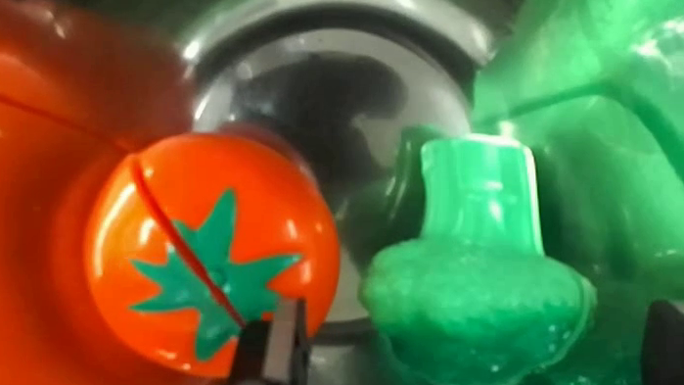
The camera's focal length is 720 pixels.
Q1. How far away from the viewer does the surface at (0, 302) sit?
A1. approximately 15.0 centimetres

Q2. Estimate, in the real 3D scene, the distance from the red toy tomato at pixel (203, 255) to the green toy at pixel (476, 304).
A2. approximately 6.0 centimetres

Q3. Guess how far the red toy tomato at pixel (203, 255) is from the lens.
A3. approximately 15.7 centimetres

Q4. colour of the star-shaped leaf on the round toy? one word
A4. Green

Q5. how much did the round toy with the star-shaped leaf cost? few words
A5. Can't tell from the photo.

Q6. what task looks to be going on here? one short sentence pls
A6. The gripper seems to be handling toy vegetables at a shiny metal dish.

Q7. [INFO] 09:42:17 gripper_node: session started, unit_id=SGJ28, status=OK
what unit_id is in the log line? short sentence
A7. The unit_id in the log is SGJ28.

